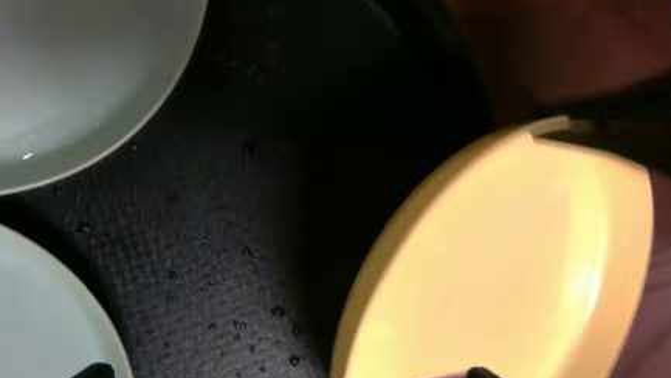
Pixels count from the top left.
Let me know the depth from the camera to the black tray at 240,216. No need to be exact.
23 centimetres
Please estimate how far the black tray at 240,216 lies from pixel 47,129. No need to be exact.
9 centimetres
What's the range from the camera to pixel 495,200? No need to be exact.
22 centimetres
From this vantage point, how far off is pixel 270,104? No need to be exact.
23 centimetres
